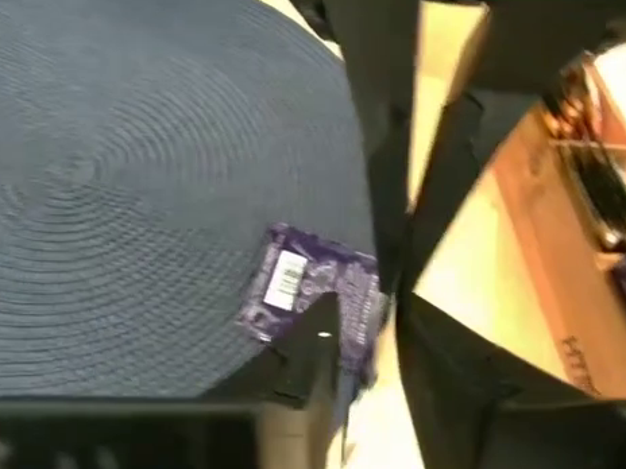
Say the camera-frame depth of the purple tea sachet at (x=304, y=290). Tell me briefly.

0.229 metres from the camera.

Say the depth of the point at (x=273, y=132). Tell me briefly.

0.277 metres from the camera.

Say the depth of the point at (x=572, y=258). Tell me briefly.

0.233 metres from the camera.

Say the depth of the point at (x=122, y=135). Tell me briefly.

0.254 metres from the camera.

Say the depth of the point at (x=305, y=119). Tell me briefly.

0.288 metres from the camera.

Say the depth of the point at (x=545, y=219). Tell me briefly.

0.253 metres from the camera.

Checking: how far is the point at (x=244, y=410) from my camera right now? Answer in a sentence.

It's 0.034 metres away.

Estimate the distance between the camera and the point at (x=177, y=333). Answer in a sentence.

That's 0.207 metres.

